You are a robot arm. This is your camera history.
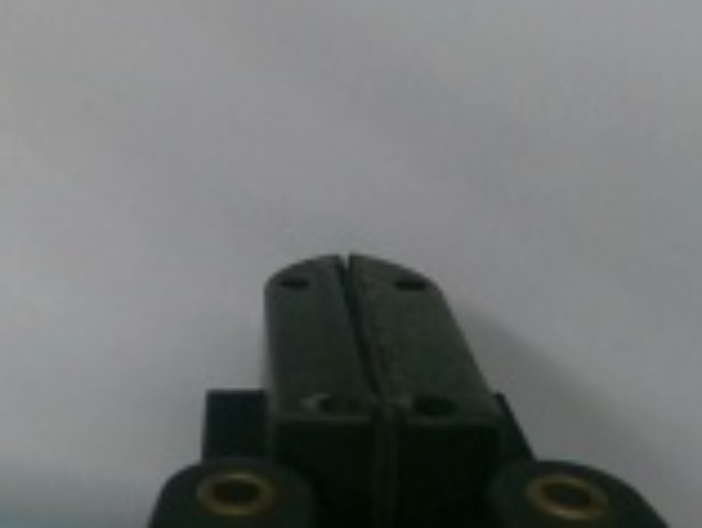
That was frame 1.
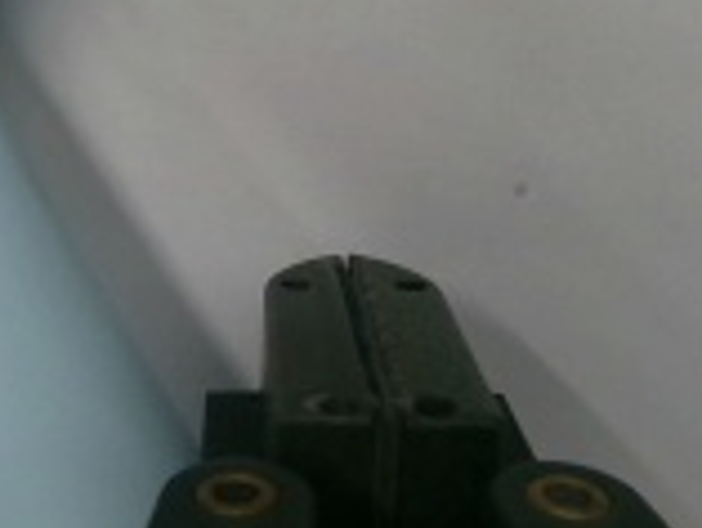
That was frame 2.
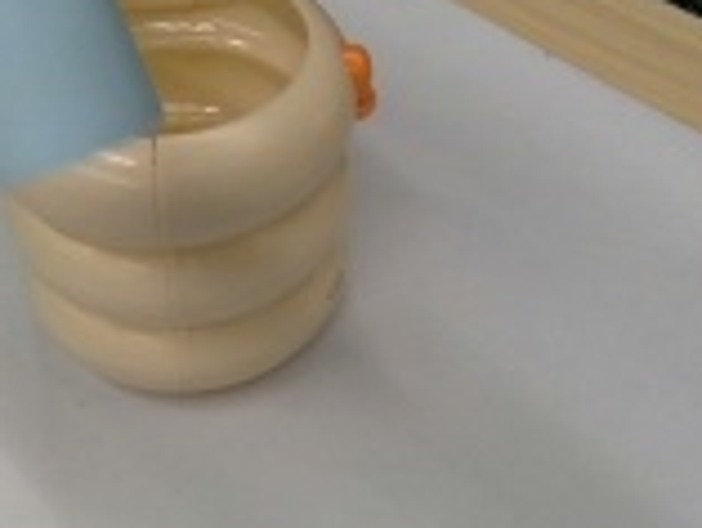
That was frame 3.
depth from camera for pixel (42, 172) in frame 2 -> 11.4 cm
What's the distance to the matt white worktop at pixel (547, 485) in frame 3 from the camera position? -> 28.7 cm
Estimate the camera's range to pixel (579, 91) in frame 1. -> 14.0 cm
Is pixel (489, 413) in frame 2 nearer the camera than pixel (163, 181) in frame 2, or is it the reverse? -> pixel (489, 413) in frame 2
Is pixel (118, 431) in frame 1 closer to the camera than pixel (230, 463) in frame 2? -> no
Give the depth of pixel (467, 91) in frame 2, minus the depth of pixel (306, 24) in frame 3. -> -13.6 cm
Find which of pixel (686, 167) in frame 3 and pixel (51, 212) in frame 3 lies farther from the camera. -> pixel (686, 167) in frame 3
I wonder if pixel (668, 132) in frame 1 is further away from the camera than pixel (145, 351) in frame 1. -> yes
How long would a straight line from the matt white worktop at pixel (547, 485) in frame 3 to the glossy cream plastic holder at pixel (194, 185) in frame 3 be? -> 13.6 cm
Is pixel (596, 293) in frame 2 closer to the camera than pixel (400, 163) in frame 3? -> yes
